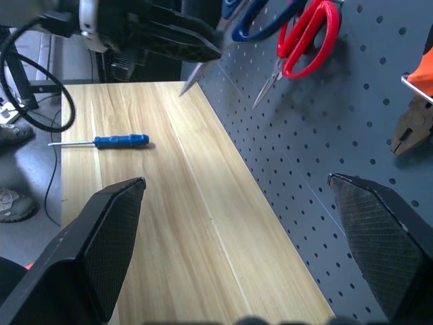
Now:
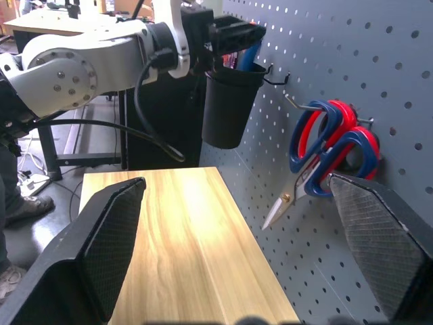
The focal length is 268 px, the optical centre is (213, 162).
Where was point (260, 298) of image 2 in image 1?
[235, 187]
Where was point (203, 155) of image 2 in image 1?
[184, 71]
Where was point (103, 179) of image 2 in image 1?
[83, 90]
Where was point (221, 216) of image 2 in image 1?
[201, 124]
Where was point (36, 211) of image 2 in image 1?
[16, 139]
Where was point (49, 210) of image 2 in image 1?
[29, 138]
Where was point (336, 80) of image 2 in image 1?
out of view
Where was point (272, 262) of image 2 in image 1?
[247, 161]
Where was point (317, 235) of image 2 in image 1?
[287, 126]
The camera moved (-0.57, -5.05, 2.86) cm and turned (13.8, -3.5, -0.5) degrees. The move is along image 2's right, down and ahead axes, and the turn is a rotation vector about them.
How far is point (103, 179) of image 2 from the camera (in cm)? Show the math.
In image 1: (83, 90)
Lens distortion: small
Corrected for the turn = (83, 90) rotated by (-13.8, 3.5, 0.5) degrees = (107, 156)
Disparity in y = 156 - 179 = -23 px
Pixels from centre = 156 - 162 = -6 px
Depth = (focal length · move down - pixels from centre · move ahead) / disparity = (268 · (-5.05) - (-6) · 2.86) / (-23) = (-1353.4 - (-17.16)) / (-23) = -1336.24 / (-23) = 58.1 cm
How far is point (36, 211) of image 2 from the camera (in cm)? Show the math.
In image 1: (16, 139)
Lens distortion: small
Corrected for the turn = (16, 139) rotated by (-13.8, 3.5, 0.5) degrees = (39, 202)
Disparity in y = 202 - 211 = -9 px, too small to triangulate
Depth ≈ 138.3 cm
